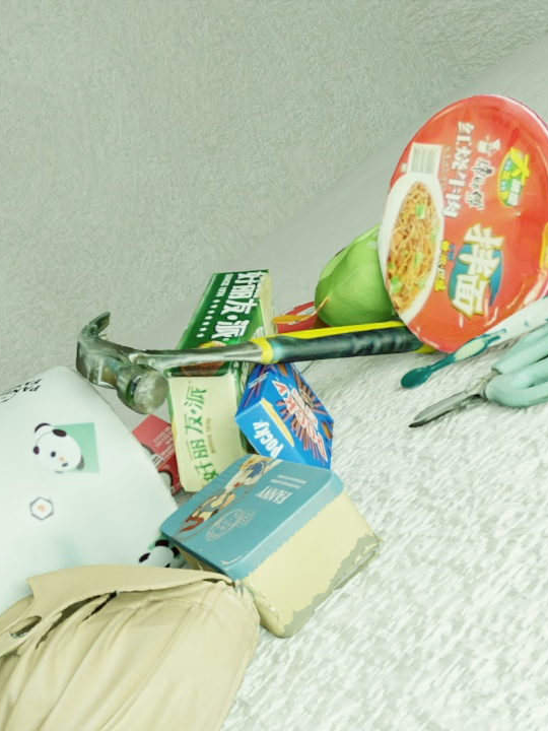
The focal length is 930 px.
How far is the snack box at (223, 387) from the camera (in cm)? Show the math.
Edge pixels: (241, 270), (192, 492)
Actual size ≈ 20.6 cm
Size in pixels = √((241 - 192)² + (492 - 270)²) = 227 px
Distance from the camera = focal length · actual size / size in pixels = 930 · 20.6 / 227 = 84.4 cm
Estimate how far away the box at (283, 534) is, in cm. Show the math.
Edge pixels: (218, 474), (332, 592)
Actual size ≈ 10.1 cm
Size in pixels = √((332 - 218)² + (592 - 474)²) = 164 px
Distance from the camera = focal length · actual size / size in pixels = 930 · 10.1 / 164 = 57.3 cm
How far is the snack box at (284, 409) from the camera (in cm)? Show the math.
Edge pixels: (284, 363), (284, 460)
Actual size ≈ 7.5 cm
Size in pixels = 460 - 363 = 97 px
Distance from the camera = focal length · actual size / size in pixels = 930 · 7.5 / 97 = 71.9 cm
